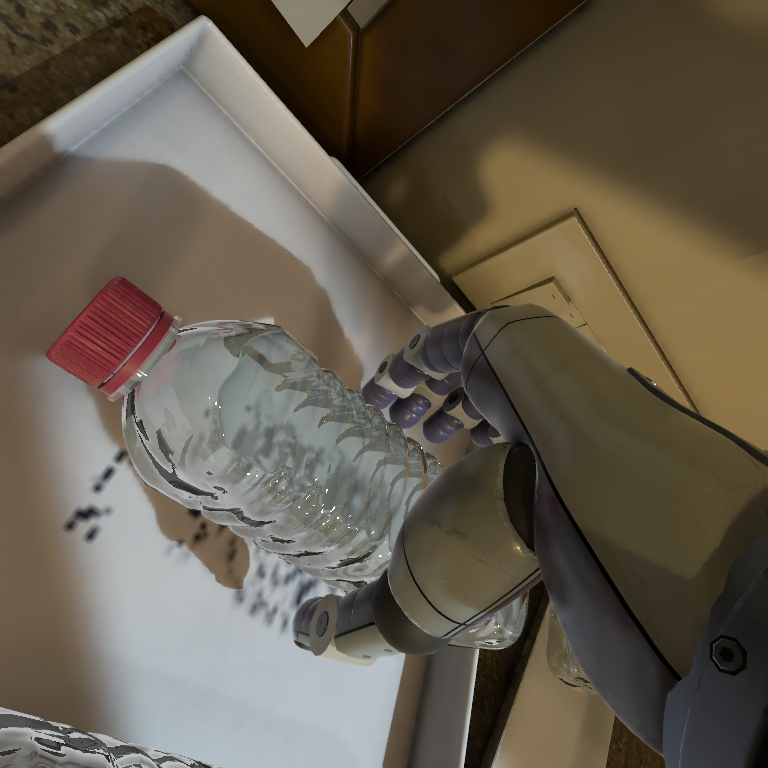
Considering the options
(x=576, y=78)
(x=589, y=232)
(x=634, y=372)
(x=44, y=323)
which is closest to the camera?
(x=634, y=372)

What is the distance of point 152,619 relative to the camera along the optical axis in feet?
0.522

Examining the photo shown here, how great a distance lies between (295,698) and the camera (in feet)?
0.613

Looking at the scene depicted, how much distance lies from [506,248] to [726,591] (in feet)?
0.911

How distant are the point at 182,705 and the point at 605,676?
14.3 centimetres

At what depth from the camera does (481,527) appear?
0.096m

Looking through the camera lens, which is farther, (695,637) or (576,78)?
(576,78)

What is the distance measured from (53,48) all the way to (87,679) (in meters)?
0.226

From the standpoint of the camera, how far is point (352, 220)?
271 mm

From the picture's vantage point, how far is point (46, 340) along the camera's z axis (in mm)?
159

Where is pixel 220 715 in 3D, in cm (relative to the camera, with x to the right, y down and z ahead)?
(-5.5, 11.2, 16.6)

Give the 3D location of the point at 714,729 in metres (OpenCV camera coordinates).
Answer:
(0.037, 0.038, 0.055)

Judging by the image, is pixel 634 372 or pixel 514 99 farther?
pixel 514 99

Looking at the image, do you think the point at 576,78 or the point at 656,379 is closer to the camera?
the point at 576,78

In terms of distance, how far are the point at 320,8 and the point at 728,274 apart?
0.265 m

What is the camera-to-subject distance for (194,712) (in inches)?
6.32

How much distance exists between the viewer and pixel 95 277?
175mm

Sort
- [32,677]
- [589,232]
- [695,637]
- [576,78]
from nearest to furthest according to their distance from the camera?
[695,637], [32,677], [576,78], [589,232]

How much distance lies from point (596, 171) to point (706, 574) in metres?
0.260

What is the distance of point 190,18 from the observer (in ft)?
0.811

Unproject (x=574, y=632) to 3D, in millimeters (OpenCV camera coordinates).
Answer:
(31, 40, 80)

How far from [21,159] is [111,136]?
0.056 meters

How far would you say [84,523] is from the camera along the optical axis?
0.153 metres
